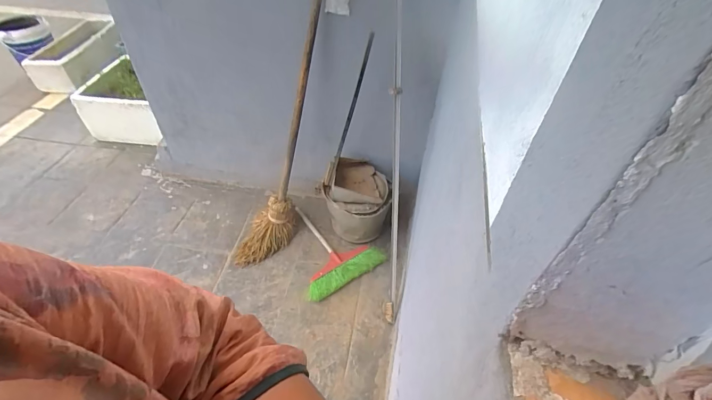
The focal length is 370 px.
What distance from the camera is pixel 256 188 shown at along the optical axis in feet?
6.964

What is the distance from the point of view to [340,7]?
1288 mm

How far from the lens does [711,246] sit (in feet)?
0.537

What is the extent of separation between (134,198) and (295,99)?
1.237 metres

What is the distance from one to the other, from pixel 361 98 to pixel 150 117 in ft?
4.569

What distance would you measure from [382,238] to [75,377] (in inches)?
62.95

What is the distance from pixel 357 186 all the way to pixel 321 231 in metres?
0.317

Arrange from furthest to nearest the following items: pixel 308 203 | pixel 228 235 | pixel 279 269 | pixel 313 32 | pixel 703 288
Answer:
pixel 308 203, pixel 228 235, pixel 279 269, pixel 313 32, pixel 703 288

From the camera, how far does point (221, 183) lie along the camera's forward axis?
2.179 m

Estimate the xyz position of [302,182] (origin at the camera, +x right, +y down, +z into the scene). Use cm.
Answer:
(-30.3, -10.1, 209.2)

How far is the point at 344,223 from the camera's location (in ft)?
5.603

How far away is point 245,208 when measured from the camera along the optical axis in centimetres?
204.6

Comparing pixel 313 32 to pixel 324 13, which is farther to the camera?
pixel 313 32

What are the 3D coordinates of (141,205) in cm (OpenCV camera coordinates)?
(-120.9, 3.2, 208.4)

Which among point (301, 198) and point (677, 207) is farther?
point (301, 198)

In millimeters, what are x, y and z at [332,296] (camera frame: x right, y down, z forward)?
(-102, 416, 1591)

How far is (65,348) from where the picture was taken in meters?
0.181

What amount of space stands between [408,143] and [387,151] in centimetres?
15.5

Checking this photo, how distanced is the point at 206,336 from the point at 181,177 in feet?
6.981

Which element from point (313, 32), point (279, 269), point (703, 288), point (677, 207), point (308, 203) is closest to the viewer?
point (677, 207)

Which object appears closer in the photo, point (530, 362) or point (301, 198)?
point (530, 362)

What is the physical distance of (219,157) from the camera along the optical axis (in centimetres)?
204.7

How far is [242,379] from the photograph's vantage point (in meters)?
0.266
